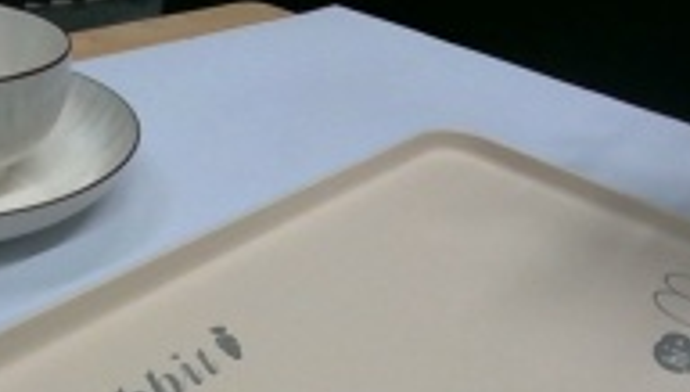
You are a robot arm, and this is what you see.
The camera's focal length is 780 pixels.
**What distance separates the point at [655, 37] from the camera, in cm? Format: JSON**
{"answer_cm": 99.0}

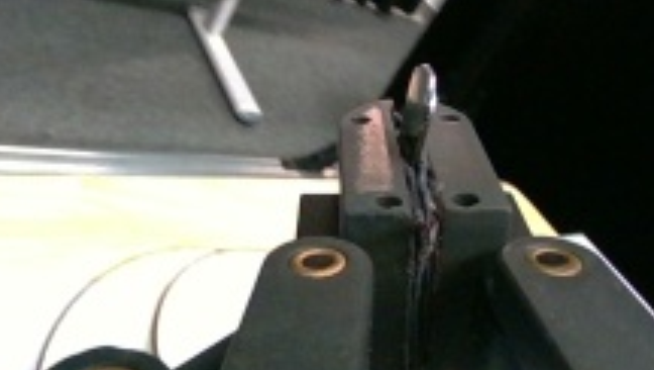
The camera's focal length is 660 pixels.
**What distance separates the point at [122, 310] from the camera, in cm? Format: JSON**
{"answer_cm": 32.0}

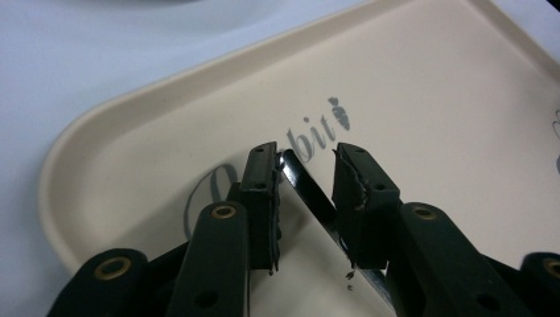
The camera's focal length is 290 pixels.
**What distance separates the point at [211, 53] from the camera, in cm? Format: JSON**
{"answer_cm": 14.0}

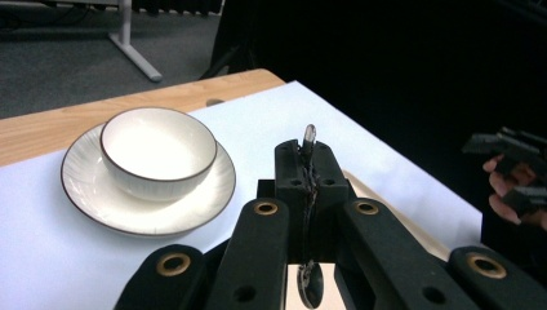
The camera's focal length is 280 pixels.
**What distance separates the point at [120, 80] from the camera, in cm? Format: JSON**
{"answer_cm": 148.3}

